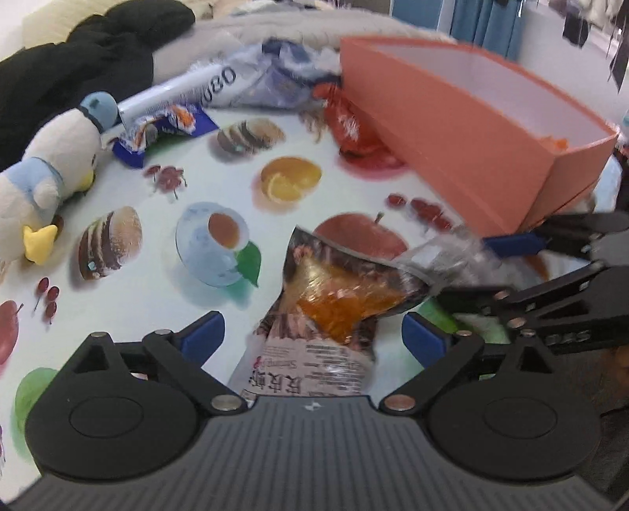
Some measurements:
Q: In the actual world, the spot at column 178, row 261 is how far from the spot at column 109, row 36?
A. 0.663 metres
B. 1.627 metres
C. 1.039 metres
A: A
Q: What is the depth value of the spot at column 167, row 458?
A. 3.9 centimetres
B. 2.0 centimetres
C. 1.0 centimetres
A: A
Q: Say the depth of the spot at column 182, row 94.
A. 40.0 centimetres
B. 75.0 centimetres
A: A
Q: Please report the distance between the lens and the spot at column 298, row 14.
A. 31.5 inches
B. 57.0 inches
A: A
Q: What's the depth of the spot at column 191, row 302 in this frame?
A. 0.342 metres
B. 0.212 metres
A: B
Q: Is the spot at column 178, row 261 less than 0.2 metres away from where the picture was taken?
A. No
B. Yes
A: A
